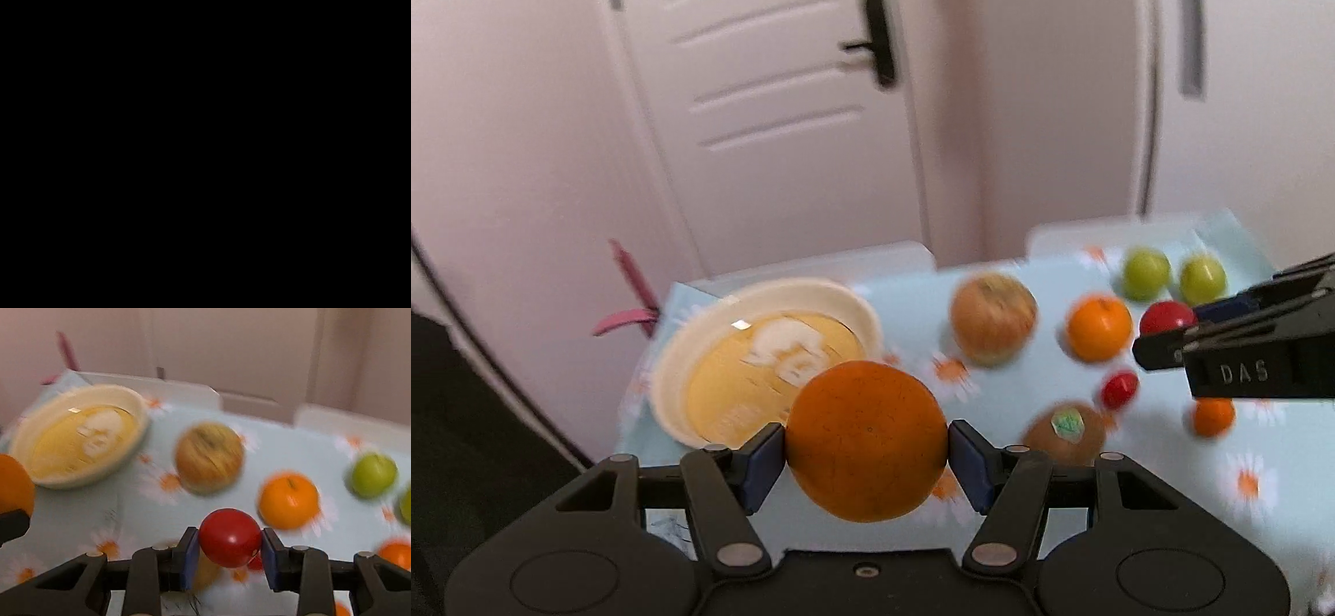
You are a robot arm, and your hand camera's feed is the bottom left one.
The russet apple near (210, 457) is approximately 69 millimetres in width.
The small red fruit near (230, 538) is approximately 29 millimetres in width.
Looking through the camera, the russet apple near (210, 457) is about 279 millimetres away.
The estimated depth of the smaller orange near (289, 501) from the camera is 261 millimetres.
